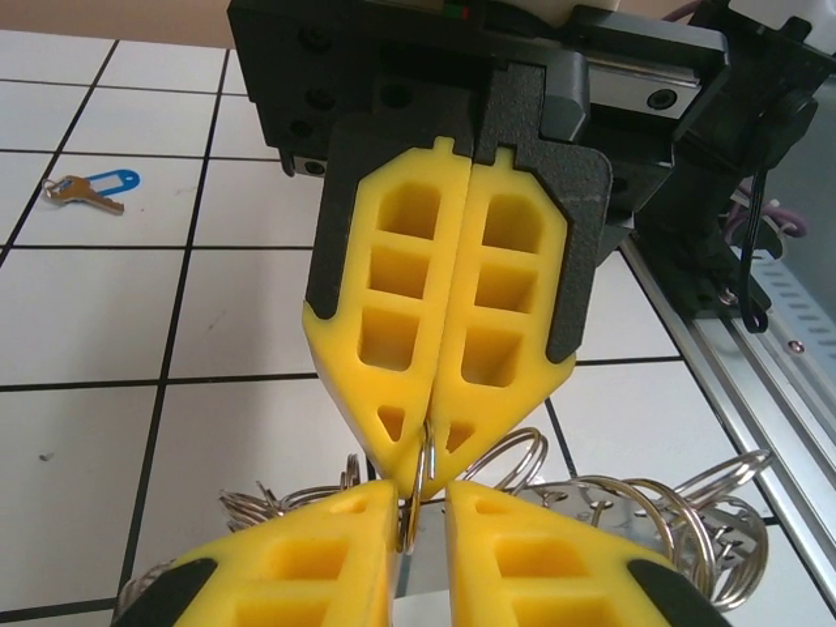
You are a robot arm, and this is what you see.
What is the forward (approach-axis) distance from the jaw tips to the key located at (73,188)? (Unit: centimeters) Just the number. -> 27.0
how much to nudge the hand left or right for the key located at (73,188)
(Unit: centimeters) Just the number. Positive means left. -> +22.9
